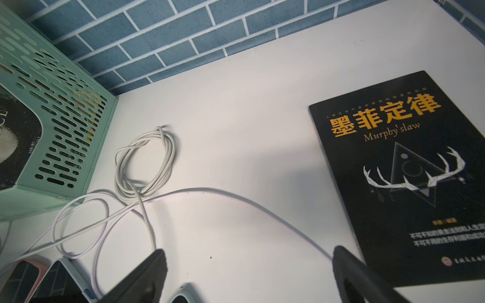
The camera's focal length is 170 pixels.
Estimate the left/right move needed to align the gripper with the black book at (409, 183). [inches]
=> Right by 6.9 in
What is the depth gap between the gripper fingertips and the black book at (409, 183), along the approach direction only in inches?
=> Approximately 3.5 in
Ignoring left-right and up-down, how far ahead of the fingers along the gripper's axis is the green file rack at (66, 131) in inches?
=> Approximately 9.5 in
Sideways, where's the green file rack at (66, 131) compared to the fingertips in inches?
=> Left by 13.4 in
